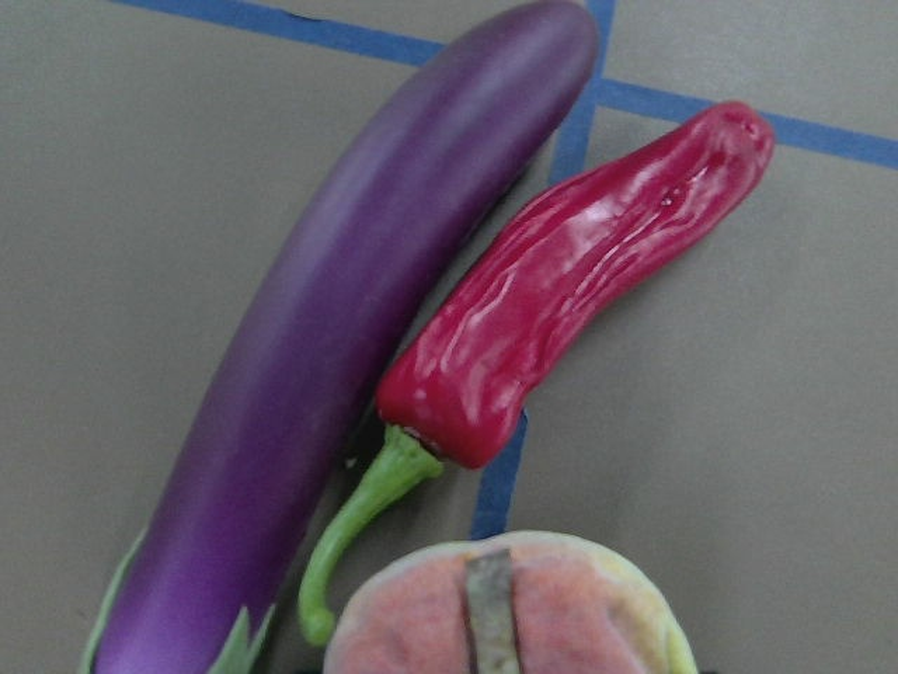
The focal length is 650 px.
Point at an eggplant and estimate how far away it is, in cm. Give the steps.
Location: (423, 174)
Edge pixels: (255, 295), (383, 368)
Apparent size = √((383 − 255)² + (368 − 295)²) = 147 px
True size ≈ 3.8 cm
Distance = focal length × true size / apparent size = 650 × 3.8 / 147 = 16.8 cm
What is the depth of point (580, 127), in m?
0.21
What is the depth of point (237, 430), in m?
0.15
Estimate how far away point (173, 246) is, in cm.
20.0
